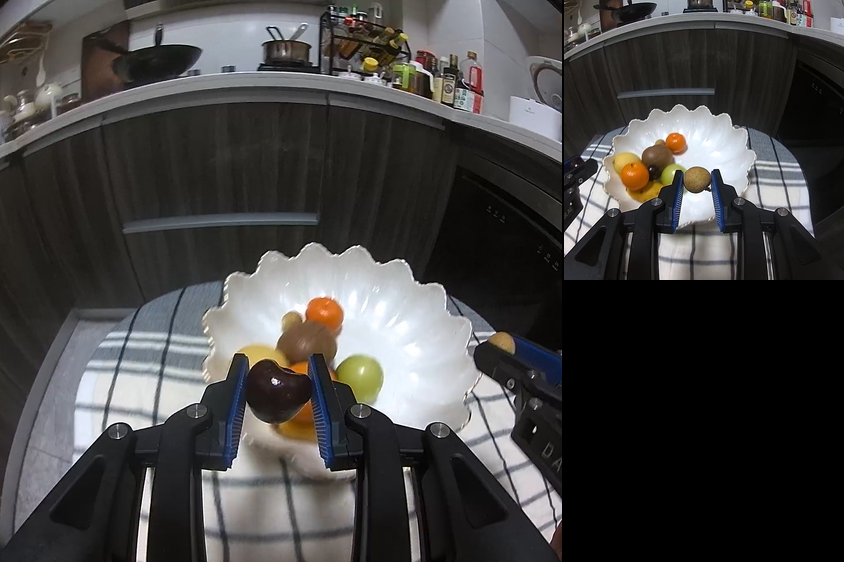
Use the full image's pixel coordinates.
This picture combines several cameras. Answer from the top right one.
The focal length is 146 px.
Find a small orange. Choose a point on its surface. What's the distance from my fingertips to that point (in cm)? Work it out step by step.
Where the fingertips would meet: pixel (698, 175), depth ≈ 12.9 cm
Small orange: pixel (676, 142), depth ≈ 31.0 cm
Ahead = object depth − fingertip depth = 31.0 − 12.9 = 18.1 cm
Right of the fingertips ≈ -4.6 cm
Down from the fingertips ≈ -2.2 cm
Straight-line distance = √(ahead² + right² + down²) = √(18.1² + (-4.6)² + (-2.2)²) = 18.8 cm
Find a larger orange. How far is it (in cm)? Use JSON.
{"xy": [634, 175], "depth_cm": 20.0}
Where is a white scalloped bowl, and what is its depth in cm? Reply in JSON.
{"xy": [713, 138], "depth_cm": 33.4}
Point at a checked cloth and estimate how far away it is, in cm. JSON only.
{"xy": [772, 185], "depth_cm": 25.6}
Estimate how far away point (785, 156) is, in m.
0.310
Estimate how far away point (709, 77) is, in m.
0.682
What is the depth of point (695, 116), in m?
0.356
